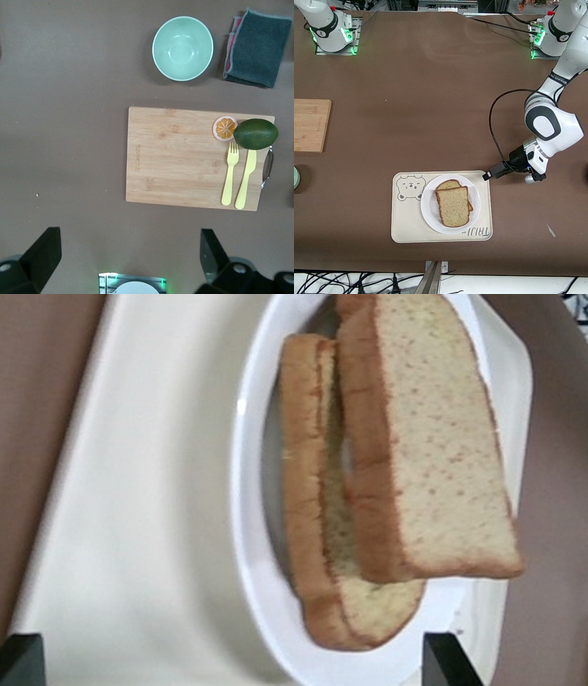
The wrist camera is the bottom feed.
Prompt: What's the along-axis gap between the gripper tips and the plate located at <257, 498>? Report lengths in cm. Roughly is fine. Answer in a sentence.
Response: In the gripper's forward direction, the gap from the tips to the plate located at <257, 498> measures 11 centimeters.

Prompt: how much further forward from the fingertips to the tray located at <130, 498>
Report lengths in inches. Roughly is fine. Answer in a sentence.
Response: Depth-wise, along the approach, the tray located at <130, 498> lies in front of the fingers by 3 inches.

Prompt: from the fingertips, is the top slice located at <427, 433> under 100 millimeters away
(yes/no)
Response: No

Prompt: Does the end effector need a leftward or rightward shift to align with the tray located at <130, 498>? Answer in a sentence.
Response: To reach the tray located at <130, 498>, the hand has to go left.

